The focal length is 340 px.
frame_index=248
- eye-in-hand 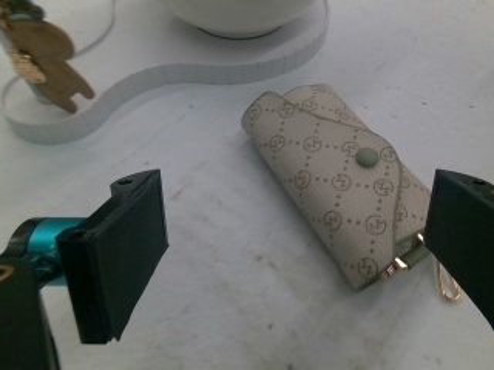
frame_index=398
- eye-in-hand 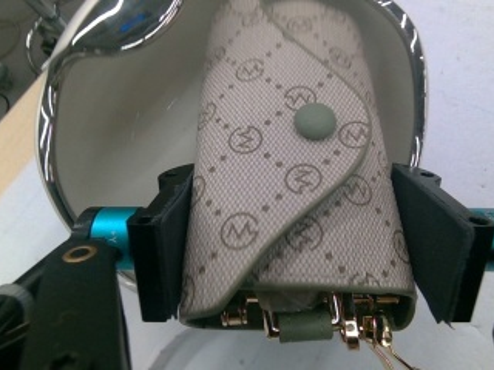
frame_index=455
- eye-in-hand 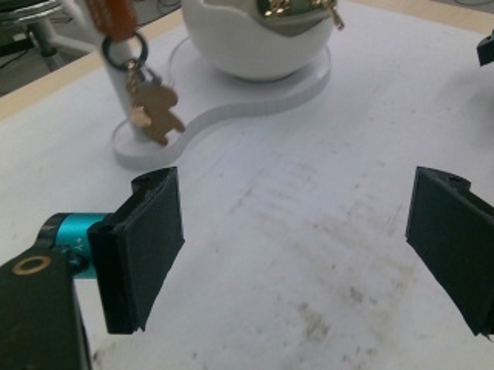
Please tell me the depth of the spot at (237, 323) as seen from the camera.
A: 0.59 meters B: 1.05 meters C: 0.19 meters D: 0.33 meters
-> C
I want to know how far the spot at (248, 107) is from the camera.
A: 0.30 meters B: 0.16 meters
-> A
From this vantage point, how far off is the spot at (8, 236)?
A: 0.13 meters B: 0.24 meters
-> B
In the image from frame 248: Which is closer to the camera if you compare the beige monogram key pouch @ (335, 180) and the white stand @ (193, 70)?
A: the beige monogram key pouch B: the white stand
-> A
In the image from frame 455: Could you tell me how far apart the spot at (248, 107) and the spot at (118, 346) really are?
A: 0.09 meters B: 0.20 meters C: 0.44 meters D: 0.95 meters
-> B
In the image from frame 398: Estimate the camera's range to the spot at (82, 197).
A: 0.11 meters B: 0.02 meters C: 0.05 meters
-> A
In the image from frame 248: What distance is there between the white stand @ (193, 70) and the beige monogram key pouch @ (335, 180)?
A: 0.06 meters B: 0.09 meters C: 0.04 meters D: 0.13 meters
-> D
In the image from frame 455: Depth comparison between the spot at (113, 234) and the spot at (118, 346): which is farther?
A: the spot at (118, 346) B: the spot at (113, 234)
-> A
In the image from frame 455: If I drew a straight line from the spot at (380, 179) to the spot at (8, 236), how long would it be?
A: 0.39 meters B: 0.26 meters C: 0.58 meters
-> B
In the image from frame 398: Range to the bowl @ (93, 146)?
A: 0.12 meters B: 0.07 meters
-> A
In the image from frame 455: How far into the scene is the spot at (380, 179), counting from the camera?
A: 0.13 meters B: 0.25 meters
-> B
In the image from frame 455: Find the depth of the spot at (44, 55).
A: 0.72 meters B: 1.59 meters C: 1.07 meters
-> C
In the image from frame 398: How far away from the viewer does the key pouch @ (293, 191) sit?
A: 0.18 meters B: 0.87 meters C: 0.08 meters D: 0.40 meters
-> C
